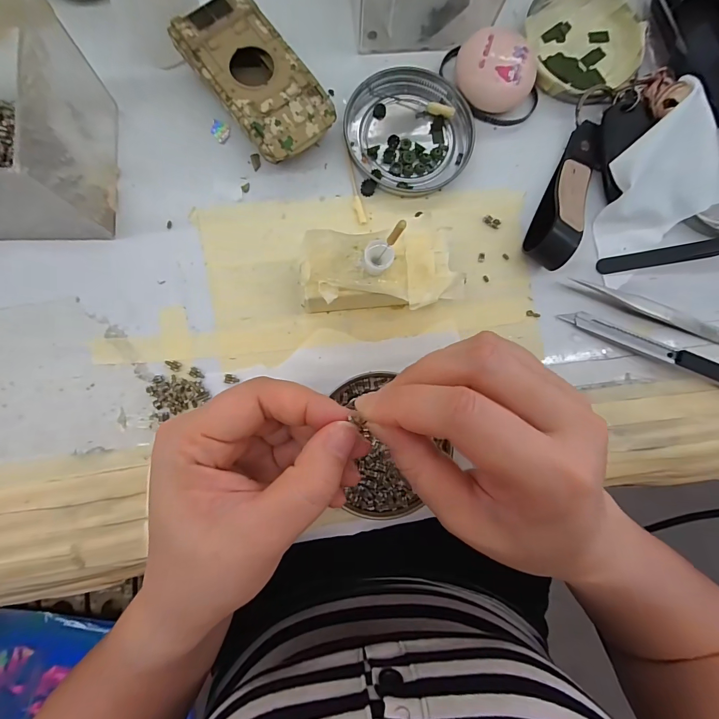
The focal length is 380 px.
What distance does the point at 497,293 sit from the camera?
0.769 feet

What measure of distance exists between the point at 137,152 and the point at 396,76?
0.547ft

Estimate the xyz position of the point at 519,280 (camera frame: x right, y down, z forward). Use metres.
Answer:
(0.100, -0.050, 0.236)

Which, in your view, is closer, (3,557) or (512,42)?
(3,557)

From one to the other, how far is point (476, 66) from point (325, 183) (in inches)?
4.40

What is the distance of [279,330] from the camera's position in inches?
8.79

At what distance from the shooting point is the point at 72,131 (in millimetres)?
220

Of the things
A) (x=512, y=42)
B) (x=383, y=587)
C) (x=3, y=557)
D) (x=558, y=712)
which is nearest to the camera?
(x=558, y=712)

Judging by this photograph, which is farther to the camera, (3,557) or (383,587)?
(383,587)

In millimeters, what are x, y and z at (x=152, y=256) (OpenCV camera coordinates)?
(-122, -61, 221)

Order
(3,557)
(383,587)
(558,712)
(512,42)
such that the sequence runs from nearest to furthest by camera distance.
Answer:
(558,712) < (3,557) < (512,42) < (383,587)

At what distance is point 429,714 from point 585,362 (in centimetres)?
20.5

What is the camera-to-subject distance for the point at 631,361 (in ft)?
0.773

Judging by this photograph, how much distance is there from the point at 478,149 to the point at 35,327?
289 millimetres

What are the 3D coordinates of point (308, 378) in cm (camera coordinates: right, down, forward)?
(-3.0, 1.1, 21.8)

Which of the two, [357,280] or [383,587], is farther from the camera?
[383,587]

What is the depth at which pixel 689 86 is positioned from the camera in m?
0.219

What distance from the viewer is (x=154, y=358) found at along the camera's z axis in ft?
0.711

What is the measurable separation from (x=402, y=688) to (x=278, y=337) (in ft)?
0.634

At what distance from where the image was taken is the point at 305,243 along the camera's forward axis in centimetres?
18.5

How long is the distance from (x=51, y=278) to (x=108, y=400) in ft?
0.253

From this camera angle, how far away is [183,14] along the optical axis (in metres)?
0.210

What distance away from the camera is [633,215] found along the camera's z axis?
0.237m
